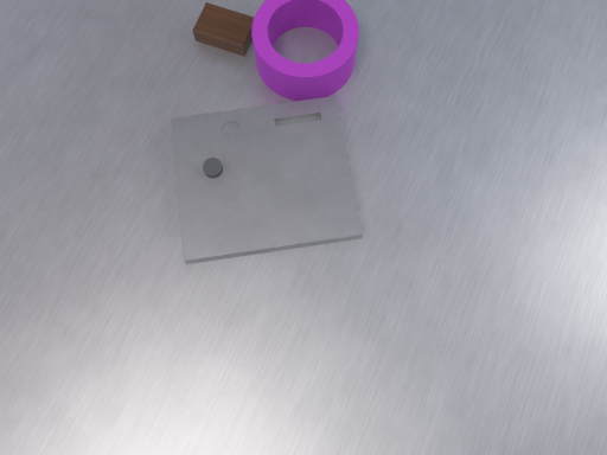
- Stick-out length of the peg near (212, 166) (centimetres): 0.8
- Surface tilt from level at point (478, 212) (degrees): 0
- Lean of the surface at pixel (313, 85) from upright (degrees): 0
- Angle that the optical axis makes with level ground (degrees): 73
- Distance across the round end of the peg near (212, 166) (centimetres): 1.9
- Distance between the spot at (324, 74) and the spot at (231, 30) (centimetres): 12.2
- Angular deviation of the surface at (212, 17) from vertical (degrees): 90
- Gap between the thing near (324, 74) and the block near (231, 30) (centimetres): 0.7
